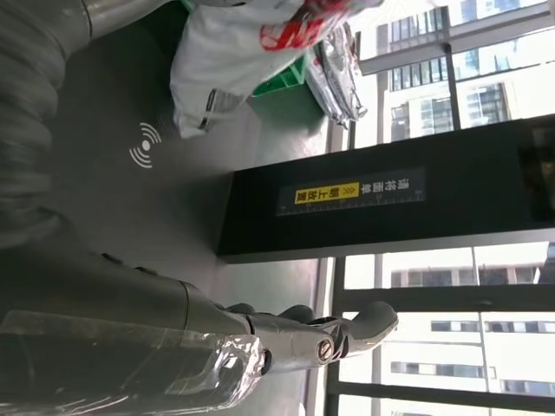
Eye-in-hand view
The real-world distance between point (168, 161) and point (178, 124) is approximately 5.3 cm.
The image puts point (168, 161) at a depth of 48.8 cm.
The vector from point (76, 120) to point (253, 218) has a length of 25.3 cm.
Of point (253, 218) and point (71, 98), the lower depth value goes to point (71, 98).
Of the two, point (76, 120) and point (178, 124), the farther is point (178, 124).
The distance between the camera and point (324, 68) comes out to 95.6 cm.
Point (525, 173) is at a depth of 38.5 cm.
